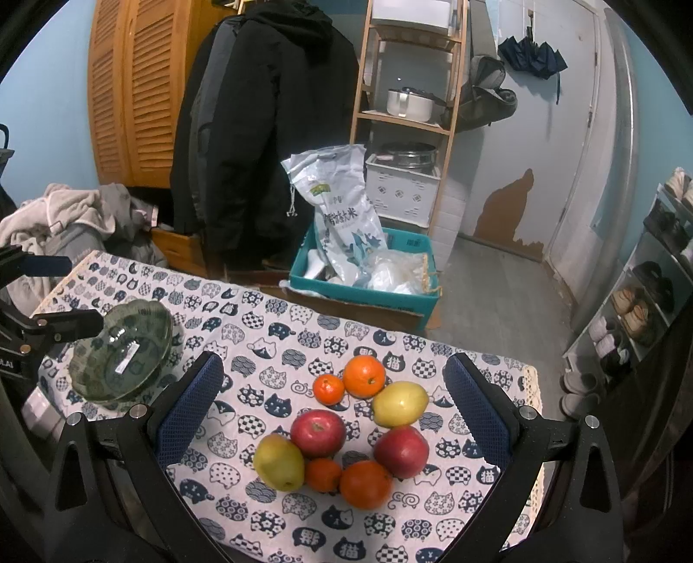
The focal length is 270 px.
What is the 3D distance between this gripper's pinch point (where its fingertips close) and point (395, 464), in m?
0.233

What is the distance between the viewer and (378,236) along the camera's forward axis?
72.9 cm

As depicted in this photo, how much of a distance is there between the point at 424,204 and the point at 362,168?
21.9 cm

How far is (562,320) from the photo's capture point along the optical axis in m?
1.037

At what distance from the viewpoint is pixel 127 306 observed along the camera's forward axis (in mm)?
447

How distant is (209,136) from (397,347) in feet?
2.164

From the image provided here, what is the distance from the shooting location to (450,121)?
0.645 metres

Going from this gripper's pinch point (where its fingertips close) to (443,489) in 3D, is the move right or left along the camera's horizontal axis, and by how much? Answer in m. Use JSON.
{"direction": "right", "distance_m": 0.147}

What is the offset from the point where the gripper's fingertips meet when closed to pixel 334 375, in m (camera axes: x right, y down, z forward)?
(-0.002, 0.101, 0.242)

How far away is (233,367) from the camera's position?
38.7 cm

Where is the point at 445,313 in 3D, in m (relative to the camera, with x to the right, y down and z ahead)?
(0.464, 0.141, 1.052)

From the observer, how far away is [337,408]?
368 mm

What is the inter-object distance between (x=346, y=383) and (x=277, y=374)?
112 millimetres

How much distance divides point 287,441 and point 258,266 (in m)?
0.820

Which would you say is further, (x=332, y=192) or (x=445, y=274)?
(x=445, y=274)

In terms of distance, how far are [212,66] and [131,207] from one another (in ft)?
2.128

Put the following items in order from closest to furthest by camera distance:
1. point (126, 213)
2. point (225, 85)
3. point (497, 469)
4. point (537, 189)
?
1. point (497, 469)
2. point (225, 85)
3. point (126, 213)
4. point (537, 189)

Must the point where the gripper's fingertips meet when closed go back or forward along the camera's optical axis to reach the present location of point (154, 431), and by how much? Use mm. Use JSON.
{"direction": "back", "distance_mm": 72}

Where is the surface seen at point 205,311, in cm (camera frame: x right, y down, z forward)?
(-24.9, 5.9, 46.9)

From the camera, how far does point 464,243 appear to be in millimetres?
1534

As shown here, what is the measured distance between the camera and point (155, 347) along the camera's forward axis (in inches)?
15.80

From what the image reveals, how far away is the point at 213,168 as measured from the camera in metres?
0.582

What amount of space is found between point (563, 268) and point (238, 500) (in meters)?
1.910

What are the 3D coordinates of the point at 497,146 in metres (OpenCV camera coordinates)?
(0.923, -0.760, 1.171)

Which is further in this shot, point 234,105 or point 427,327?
point 427,327

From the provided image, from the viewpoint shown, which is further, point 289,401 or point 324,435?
point 289,401

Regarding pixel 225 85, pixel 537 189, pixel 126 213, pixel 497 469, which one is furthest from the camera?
pixel 537 189
